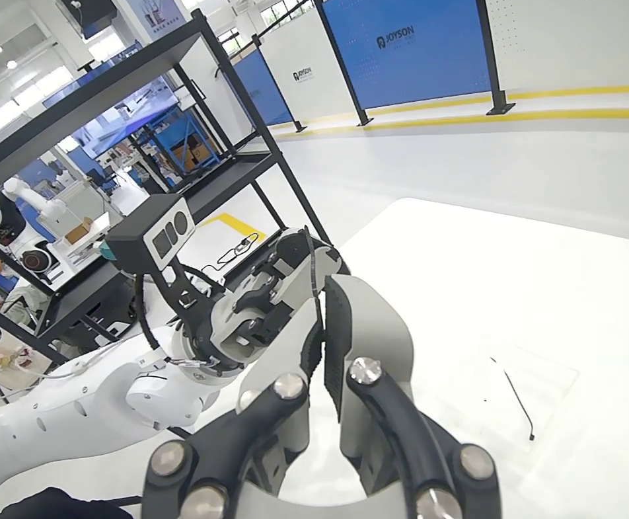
(1) how far away is the black shelf rack near column 239, row 172 from the camera in this shot
Report lengths in m. Digits only.
Solution: 0.98
(2) how far away is the surface at column 30, row 155 from the camera in this shot
Report lengths in m. Digits only.
Solution: 0.81
(3) how far away is the surface at column 567, row 292 from the camera in this shot
Report lengths in m. Digits only.
Solution: 0.36
(4) how far away is the surface at column 434, row 179 from the camera in this shot
Report lengths in m. Digits only.
Solution: 2.02
